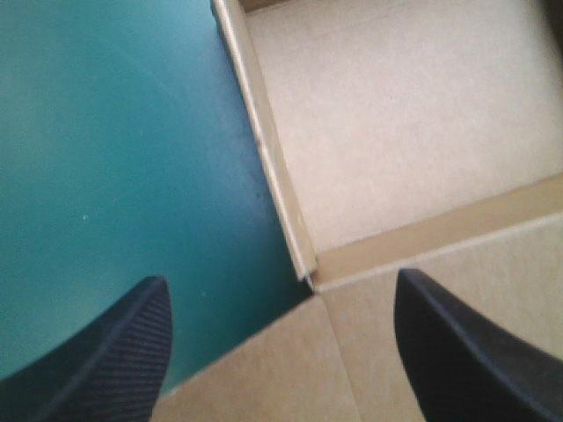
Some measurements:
Q1. How far is the spot at pixel [52, 402] to the spot at pixel [140, 208]? Measure in mm. Say it as you would aloud.
A1. Two hundred forty-one millimetres.

Q2. How far is the spot at pixel [81, 156] to the spot at pixel [493, 295]? Measure in mm. Say it as you would aloud.
A2. Two hundred ninety millimetres.

Q3. How far is the spot at pixel [119, 156] to the spot at pixel [268, 214]? Measure in mm. Say it as you would aloud.
A3. One hundred ten millimetres.

Q4. Work out which of the spot at pixel [493, 295] and the spot at pixel [52, 402] is closer to the camera.
A4. The spot at pixel [52, 402].

Q5. How far back from the lens is the spot at pixel [119, 156]? Measure in mm. Say it as you would aloud.
A5. Three hundred millimetres.

Q6. What depth does the camera see the spot at pixel [140, 208] at? Measure in mm. Say it as you would aloud.
A6. Two hundred ninety-seven millimetres.

Q7. Distance of the spot at pixel [24, 293] from the lens? Measure in mm. Say it as you would aloud.
A7. Two hundred ninety-three millimetres.

